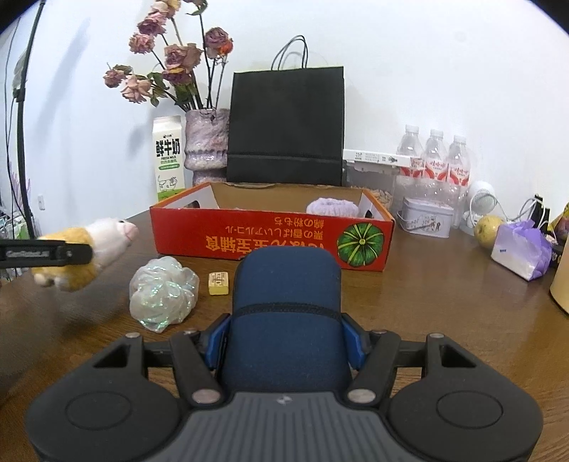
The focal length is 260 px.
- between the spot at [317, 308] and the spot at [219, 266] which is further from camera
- the spot at [219, 266]
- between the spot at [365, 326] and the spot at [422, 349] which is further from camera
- the spot at [365, 326]
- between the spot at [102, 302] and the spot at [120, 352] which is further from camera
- the spot at [102, 302]
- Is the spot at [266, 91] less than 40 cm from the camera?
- nope
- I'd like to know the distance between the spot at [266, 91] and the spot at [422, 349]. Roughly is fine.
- 56 cm
